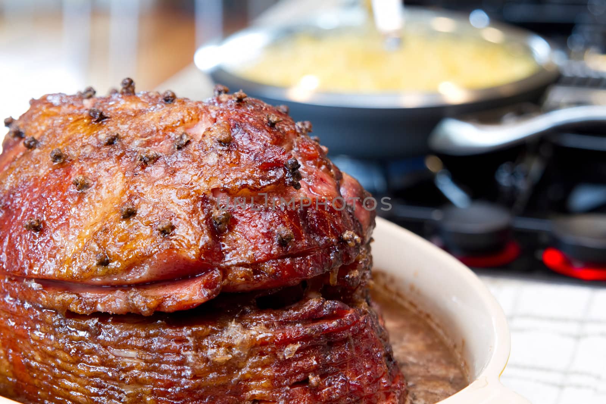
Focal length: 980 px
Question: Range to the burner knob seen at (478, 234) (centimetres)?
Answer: About 69.0 cm.

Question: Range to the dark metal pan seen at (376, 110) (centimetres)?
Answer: About 71.2 cm.

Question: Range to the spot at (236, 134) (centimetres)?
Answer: About 47.5 cm.

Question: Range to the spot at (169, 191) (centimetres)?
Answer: About 46.1 cm.

